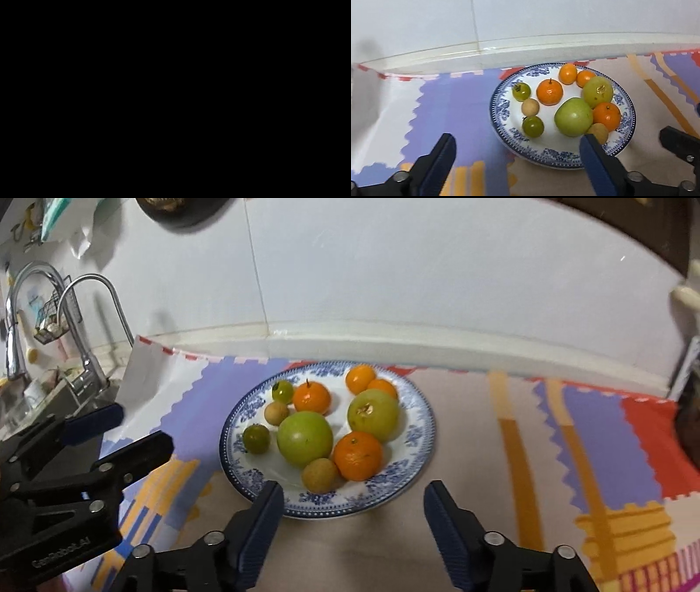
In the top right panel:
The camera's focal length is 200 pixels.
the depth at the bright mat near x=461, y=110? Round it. 31 centimetres
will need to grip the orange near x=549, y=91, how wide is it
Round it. 4 centimetres
